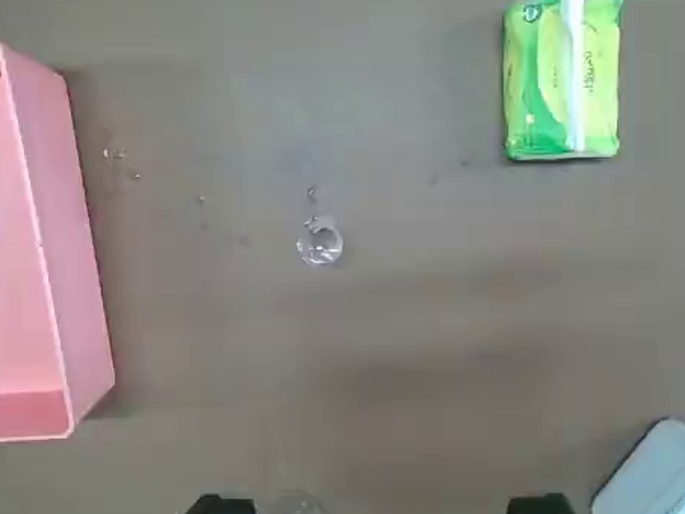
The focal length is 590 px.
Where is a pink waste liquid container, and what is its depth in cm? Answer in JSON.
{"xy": [21, 356], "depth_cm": 57.9}
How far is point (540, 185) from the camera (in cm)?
56.6
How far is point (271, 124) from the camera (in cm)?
54.2
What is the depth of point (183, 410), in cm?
60.3
